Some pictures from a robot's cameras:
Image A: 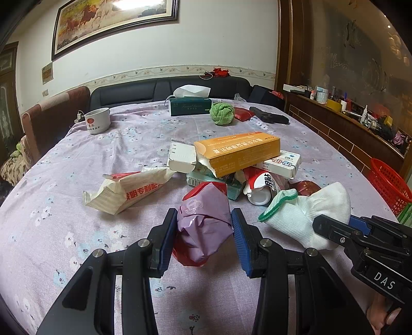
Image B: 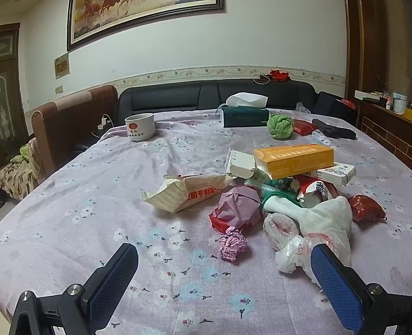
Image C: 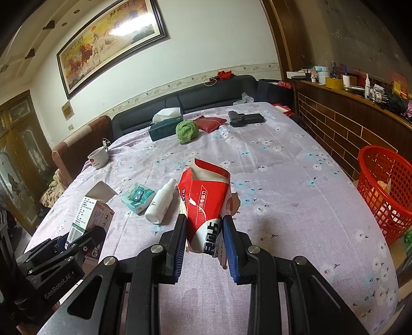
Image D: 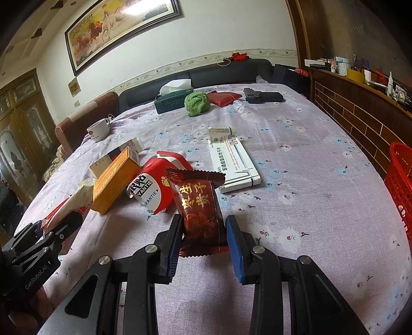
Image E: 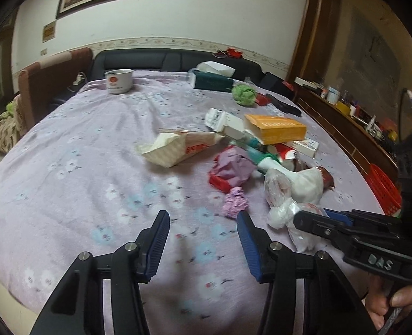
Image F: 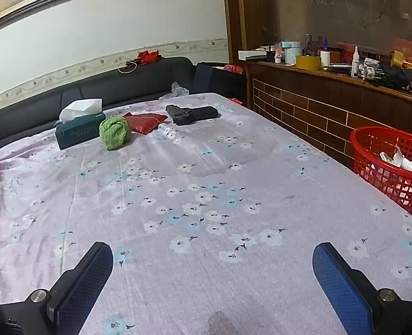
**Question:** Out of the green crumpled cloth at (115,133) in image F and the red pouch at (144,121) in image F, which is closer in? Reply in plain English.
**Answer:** The green crumpled cloth, by the look of it.

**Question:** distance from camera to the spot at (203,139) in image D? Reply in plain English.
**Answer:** Looks like 297 mm.

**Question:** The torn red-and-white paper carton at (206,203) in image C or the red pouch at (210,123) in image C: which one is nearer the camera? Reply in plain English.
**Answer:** Closer: the torn red-and-white paper carton

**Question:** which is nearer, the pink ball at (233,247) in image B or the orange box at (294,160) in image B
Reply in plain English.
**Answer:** That would be the pink ball.

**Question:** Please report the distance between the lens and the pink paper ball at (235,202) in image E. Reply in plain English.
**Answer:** Around 162 mm.

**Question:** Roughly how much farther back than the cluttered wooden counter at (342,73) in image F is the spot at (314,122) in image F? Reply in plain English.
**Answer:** I'd say 158 mm.

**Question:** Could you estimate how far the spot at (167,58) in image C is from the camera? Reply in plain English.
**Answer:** 1390 mm or so.

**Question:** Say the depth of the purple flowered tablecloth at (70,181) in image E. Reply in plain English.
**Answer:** The camera is 155 mm from the purple flowered tablecloth at (70,181) in image E.

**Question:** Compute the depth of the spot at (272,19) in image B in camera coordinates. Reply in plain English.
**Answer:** Approximately 1430 mm.

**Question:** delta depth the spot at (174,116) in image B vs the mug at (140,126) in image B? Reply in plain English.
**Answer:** Around 178 mm deeper.

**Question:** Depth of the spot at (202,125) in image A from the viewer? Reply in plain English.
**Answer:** Roughly 432 mm from the viewpoint.

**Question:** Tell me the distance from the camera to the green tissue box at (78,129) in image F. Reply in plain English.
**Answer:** 535 mm from the camera.

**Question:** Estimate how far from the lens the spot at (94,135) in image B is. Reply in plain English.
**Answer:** Estimated at 1569 mm.

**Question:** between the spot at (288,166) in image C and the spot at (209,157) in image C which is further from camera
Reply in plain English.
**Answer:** The spot at (209,157) in image C sits farther back.

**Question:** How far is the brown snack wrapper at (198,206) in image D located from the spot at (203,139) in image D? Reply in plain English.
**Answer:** About 207 mm apart.

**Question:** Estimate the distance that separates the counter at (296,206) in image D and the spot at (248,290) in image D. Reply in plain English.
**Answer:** It's about 98 mm.

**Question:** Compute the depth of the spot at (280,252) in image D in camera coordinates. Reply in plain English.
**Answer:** About 117 mm from the camera.

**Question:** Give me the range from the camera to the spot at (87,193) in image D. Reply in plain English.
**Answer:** The spot at (87,193) in image D sits about 138 mm away.

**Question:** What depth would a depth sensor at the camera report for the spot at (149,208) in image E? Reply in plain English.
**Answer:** I'd estimate 159 mm.

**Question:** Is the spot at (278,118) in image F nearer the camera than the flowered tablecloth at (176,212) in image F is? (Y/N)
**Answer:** N

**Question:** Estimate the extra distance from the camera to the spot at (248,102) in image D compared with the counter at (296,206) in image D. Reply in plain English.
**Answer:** Approximately 270 mm.

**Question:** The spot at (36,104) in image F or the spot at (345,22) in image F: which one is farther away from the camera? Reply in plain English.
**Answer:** I'd go with the spot at (36,104) in image F.

